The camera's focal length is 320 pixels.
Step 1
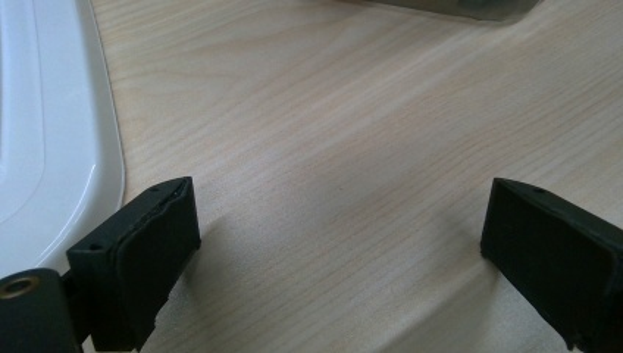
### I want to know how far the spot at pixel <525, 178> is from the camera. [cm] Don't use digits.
eleven centimetres

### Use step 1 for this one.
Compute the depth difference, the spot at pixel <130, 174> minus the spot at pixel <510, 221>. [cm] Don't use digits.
four centimetres

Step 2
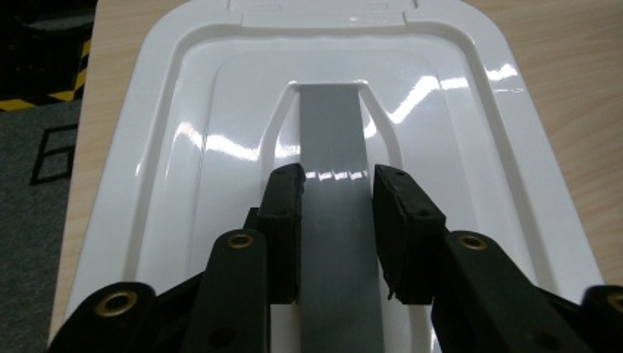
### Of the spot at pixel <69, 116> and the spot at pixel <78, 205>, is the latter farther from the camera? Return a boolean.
false

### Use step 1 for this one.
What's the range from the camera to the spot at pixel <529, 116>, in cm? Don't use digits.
twelve centimetres

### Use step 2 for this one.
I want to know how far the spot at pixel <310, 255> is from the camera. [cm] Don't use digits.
nine centimetres

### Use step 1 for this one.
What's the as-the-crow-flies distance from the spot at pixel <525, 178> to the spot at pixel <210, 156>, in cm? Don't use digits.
eleven centimetres

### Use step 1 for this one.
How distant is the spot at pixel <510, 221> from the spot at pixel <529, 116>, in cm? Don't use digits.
seven centimetres

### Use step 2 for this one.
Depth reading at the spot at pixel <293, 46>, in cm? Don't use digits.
sixteen centimetres

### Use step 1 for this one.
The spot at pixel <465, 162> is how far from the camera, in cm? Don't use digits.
twelve centimetres

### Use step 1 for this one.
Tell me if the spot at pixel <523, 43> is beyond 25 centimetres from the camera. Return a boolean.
false

